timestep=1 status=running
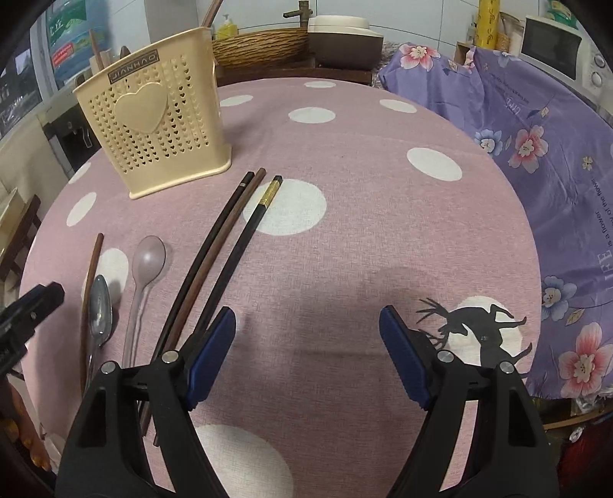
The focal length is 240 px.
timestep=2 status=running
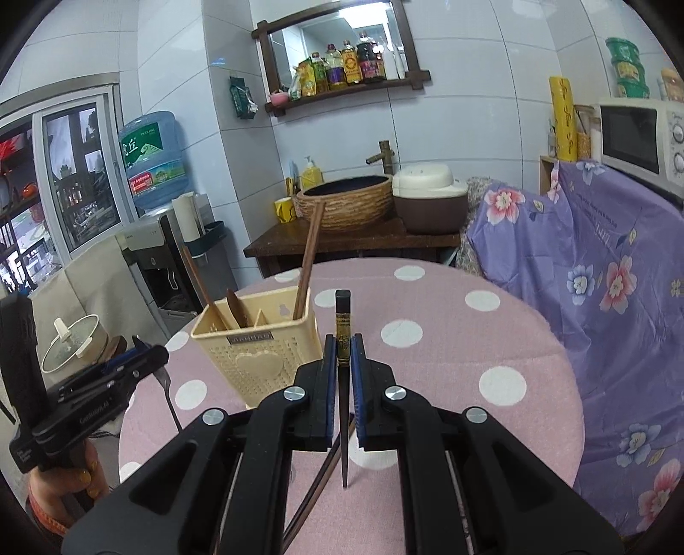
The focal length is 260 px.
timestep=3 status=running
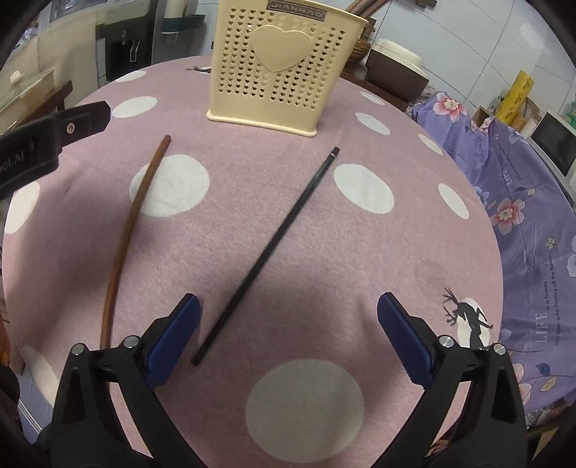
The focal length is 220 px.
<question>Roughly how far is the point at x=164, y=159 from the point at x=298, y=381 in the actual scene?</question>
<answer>My estimate is 20.2 cm.</answer>
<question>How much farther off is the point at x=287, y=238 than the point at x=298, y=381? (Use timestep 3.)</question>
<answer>Around 5.3 cm deeper.</answer>
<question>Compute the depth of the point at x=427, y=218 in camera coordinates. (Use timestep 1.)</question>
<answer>18.4 cm or so.</answer>
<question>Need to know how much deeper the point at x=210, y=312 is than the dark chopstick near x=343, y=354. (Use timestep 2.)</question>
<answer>Just about 18.6 cm.</answer>
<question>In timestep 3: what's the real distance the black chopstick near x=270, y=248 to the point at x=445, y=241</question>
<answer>Close to 20.0 cm.</answer>
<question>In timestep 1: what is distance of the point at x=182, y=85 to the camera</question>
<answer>Maybe 14.4 cm.</answer>
